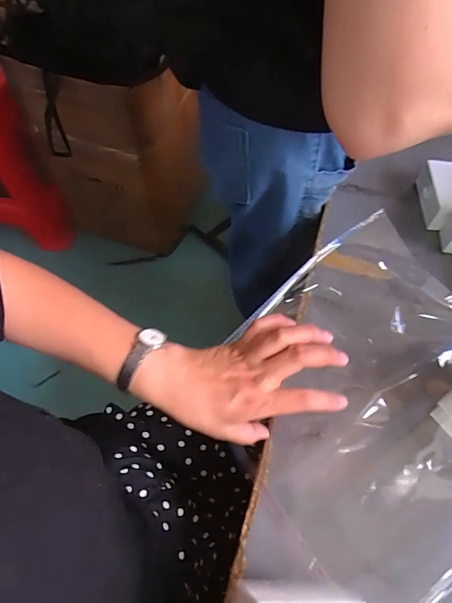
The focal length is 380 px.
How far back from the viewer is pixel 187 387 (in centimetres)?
30.6

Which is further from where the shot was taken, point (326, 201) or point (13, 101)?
point (13, 101)

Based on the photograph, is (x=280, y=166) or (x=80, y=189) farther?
(x=80, y=189)

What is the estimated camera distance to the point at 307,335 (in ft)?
1.001

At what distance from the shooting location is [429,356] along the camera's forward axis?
16.23 inches

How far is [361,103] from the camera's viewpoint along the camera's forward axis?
0.221m

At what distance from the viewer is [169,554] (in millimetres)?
357

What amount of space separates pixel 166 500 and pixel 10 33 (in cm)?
109.9

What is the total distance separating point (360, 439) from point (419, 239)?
28.1 centimetres

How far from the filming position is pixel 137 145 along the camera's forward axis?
1.038m

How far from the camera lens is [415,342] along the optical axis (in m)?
0.421

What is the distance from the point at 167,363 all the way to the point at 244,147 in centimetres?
29.1

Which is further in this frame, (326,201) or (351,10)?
(326,201)

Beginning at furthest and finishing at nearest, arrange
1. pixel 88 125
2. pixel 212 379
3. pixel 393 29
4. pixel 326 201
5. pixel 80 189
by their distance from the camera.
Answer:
1. pixel 80 189
2. pixel 88 125
3. pixel 326 201
4. pixel 212 379
5. pixel 393 29

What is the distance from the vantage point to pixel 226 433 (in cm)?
32.4

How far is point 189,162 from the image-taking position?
111.8 cm

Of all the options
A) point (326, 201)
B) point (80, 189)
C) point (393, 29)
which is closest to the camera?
point (393, 29)

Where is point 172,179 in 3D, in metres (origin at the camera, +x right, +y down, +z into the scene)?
(-0.158, -0.363, 1.193)

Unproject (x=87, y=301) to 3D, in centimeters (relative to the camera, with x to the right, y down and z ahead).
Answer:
(-12.1, 0.2, 34.4)

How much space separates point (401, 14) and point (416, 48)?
1.7cm

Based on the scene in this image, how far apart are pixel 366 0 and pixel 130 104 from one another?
87.5cm

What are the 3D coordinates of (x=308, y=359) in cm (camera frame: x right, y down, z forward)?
(6.7, 4.8, 29.6)

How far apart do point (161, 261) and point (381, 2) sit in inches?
49.62
